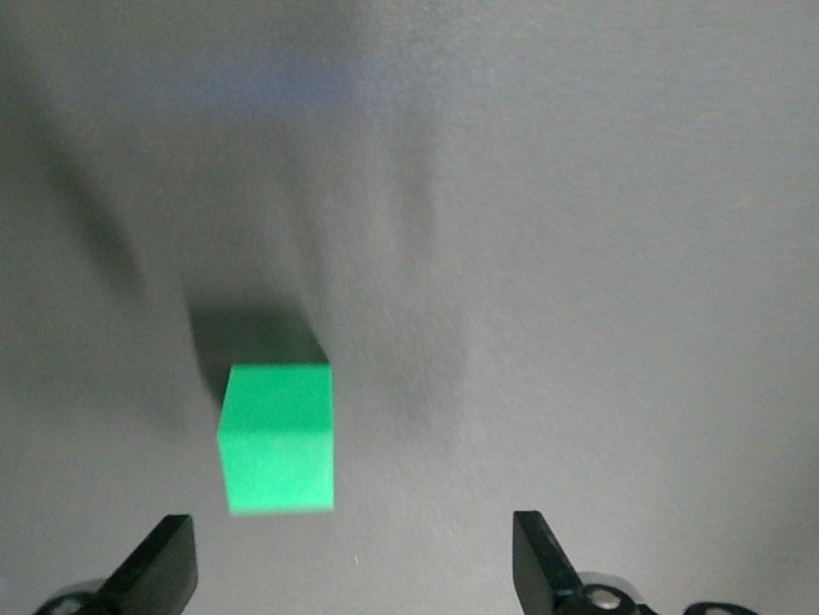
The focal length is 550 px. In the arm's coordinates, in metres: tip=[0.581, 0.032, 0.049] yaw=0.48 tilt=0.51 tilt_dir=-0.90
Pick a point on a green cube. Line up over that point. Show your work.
Green cube: pixel (275, 431)
Where the gripper would land: (346, 422)
Offset right in the image ≈ -0.021 m
Offset up in the image ≈ 0.028 m
Image right, in the arm's axes = (cos(yaw), sin(yaw)) = (cos(0.48), sin(0.48)) = (0.887, 0.462)
Image up, in the arm's axes = (-sin(yaw), cos(yaw)) = (-0.462, 0.887)
Move = offset right × image right + offset up × image up = -0.021 × (0.887, 0.462) + 0.028 × (-0.462, 0.887) = (-0.032, 0.015) m
New position = tip + move = (0.581, 0.032) + (-0.032, 0.015) = (0.549, 0.047) m
Distance to move = √((-0.032)² + 0.015²) = 0.035 m
Lined up already (within 0.02 m)? 0.035 ≥ 0.02, so no
